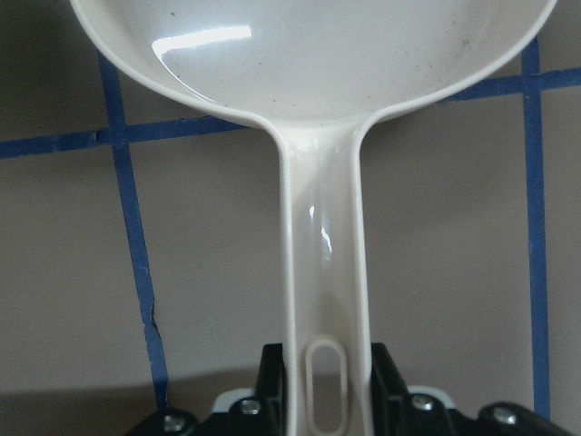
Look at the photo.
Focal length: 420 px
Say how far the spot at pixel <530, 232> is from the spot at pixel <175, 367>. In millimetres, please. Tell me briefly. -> 229 millimeters
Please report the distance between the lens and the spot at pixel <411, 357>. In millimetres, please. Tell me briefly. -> Depth: 259 millimeters.
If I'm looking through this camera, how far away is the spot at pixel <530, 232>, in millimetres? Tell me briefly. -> 247 millimeters, roughly.
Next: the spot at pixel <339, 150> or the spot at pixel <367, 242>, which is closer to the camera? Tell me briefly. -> Should be the spot at pixel <339, 150>.
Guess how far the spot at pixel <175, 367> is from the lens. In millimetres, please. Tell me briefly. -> 263 millimeters or so.
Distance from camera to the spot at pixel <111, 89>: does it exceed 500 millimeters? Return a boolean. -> false
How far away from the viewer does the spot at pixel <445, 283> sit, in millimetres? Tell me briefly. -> Roughly 252 millimeters from the viewpoint.
